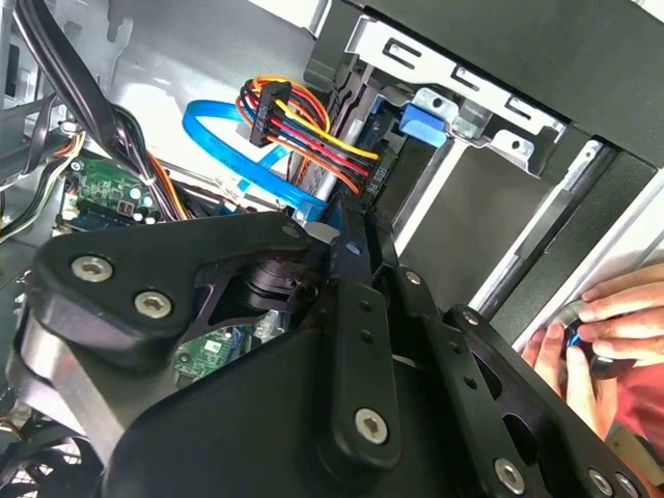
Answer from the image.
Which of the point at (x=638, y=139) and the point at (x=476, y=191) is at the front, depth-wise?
The point at (x=638, y=139)

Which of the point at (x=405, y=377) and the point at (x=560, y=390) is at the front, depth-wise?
The point at (x=405, y=377)

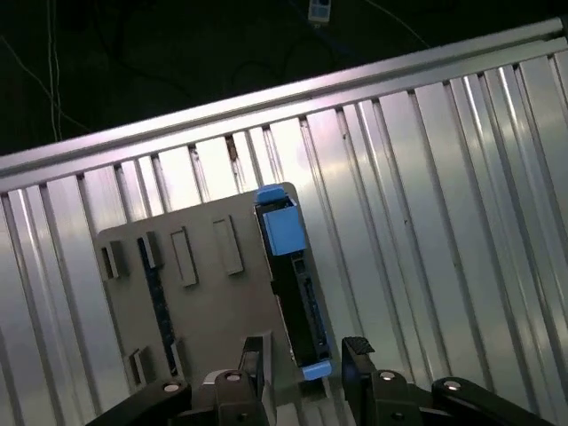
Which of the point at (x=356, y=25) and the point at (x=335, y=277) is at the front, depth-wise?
The point at (x=335, y=277)

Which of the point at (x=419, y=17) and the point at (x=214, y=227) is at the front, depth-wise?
The point at (x=214, y=227)

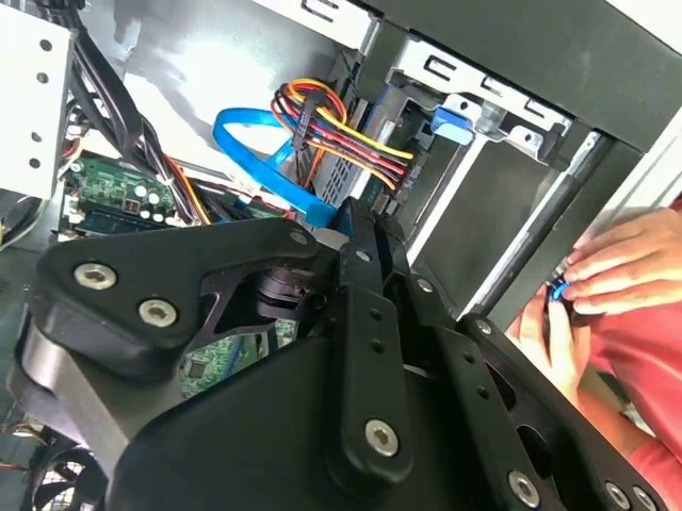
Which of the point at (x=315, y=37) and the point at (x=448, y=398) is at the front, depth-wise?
The point at (x=448, y=398)

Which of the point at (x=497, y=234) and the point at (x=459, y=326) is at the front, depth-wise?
The point at (x=459, y=326)

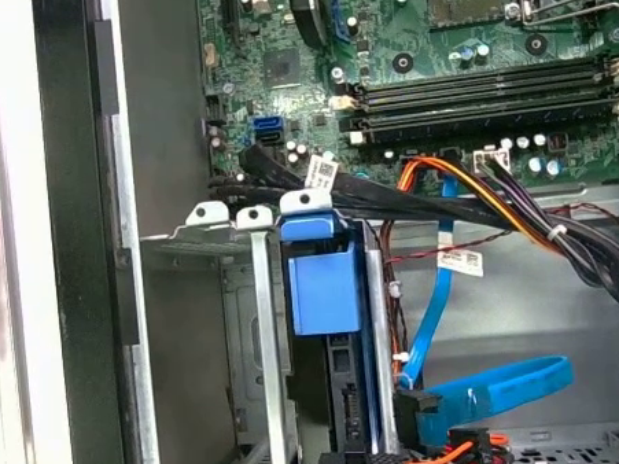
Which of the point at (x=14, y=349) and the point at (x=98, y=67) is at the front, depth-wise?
The point at (x=98, y=67)

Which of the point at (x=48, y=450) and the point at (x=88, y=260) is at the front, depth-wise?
The point at (x=88, y=260)

